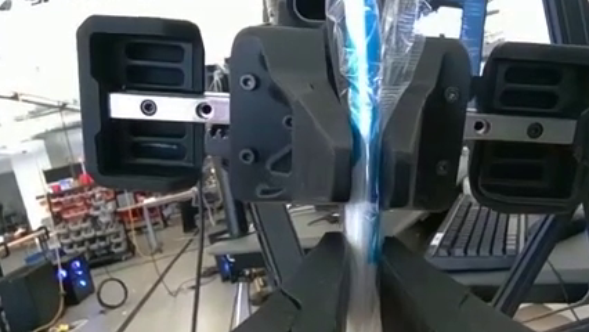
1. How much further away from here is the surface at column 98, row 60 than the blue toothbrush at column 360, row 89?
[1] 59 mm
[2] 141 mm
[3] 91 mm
1
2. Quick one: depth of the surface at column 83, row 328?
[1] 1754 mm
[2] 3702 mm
2
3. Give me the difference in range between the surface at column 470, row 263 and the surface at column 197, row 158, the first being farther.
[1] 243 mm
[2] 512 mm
2
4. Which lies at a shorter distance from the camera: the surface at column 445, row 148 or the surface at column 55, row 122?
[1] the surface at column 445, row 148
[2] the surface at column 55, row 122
1
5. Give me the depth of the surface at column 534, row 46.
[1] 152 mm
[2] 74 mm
1
